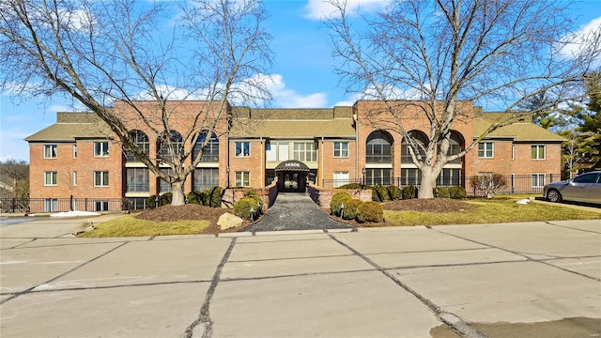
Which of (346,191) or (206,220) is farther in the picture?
(346,191)

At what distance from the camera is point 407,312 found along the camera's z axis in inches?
170

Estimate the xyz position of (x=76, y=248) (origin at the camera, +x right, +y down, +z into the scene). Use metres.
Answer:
(-6.23, 2.21, 9.67)

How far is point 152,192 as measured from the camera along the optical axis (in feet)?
113

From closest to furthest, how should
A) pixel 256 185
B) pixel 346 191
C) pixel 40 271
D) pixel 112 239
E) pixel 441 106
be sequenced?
pixel 40 271 → pixel 112 239 → pixel 346 191 → pixel 441 106 → pixel 256 185

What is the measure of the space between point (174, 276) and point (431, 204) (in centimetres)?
1189

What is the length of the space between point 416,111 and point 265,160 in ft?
50.9

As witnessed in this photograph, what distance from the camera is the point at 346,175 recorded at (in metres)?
34.3

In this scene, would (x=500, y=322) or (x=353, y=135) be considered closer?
(x=500, y=322)

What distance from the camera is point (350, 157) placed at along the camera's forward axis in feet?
113

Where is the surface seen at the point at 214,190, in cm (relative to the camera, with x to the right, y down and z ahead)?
(-539, 133, 2183)

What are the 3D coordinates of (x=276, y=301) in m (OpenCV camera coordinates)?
(-0.33, 1.86, 4.86)

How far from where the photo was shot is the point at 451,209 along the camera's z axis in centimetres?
1468

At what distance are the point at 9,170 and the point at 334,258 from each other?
6334 cm

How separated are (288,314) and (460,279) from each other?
3.03m

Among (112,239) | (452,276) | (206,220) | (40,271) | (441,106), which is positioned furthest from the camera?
(441,106)

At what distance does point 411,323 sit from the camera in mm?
3996

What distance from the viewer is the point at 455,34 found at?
15570 millimetres

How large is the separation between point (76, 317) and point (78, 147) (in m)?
36.2

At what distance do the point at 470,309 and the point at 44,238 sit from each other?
12809 mm

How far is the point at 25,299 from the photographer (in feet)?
17.4

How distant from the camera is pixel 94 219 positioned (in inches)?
667

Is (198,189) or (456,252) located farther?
(198,189)
